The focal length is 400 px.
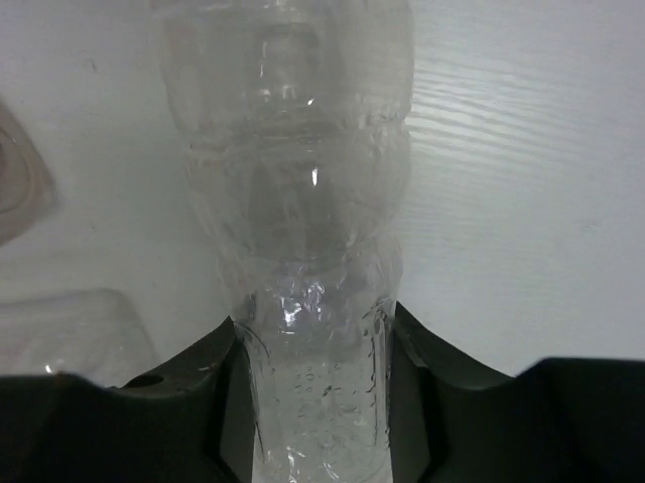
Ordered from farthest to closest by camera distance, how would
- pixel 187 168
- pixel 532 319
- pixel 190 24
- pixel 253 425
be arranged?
1. pixel 532 319
2. pixel 187 168
3. pixel 190 24
4. pixel 253 425

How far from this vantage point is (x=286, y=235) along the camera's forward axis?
0.141 m

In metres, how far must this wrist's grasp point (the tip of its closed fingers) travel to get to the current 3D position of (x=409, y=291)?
0.057

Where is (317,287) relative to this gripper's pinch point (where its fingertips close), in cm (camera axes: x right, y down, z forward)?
(-0.1, -0.9, -1.5)

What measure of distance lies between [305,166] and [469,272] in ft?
0.307

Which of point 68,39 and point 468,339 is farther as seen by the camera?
point 468,339

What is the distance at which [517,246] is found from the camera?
180 mm

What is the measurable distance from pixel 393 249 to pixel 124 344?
0.143 meters

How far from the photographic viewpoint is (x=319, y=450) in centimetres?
14.6

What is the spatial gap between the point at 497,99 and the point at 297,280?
4.24 inches

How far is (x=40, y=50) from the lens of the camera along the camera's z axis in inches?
5.98

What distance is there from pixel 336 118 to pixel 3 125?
137mm

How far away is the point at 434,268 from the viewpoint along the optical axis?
0.184 m

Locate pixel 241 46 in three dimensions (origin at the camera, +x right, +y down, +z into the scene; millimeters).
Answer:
(-31, -72, 142)

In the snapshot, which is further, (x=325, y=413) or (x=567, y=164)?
(x=567, y=164)

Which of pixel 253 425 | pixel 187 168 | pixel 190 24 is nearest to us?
pixel 253 425

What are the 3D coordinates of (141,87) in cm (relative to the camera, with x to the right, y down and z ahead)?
(-7.4, -6.3, 15.6)

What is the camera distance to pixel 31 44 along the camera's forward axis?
151mm

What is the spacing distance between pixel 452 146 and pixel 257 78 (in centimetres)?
8.2

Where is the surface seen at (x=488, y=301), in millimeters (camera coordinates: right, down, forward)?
(77, 27, 190)

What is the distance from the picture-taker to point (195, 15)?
0.469 ft

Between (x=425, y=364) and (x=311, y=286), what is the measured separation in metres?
0.058

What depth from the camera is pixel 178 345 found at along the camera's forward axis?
0.199 metres

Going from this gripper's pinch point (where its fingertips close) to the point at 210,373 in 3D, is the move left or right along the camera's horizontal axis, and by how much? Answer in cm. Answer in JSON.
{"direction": "left", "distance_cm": 2.1}

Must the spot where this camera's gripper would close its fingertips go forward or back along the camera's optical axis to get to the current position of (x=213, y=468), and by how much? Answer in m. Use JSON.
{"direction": "back", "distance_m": 0.071}

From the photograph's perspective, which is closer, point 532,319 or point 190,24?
point 190,24

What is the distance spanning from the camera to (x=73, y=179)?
169 millimetres
